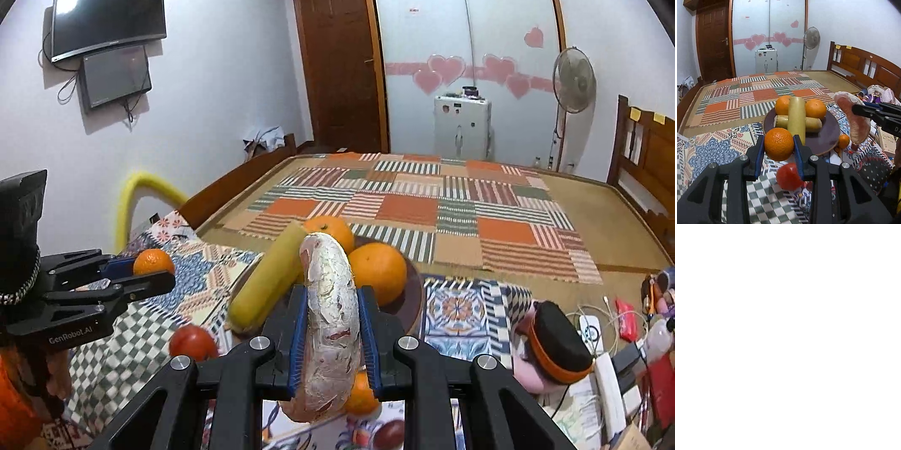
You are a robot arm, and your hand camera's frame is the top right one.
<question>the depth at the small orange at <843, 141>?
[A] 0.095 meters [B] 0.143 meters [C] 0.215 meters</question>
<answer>C</answer>
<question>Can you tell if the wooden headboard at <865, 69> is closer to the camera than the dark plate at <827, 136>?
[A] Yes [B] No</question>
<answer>B</answer>
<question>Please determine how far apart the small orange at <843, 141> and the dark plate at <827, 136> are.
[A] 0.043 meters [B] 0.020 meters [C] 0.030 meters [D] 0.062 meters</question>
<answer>A</answer>
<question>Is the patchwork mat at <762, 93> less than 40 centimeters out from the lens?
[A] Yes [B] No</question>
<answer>B</answer>
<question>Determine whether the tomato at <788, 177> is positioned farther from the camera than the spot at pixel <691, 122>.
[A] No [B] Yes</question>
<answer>A</answer>
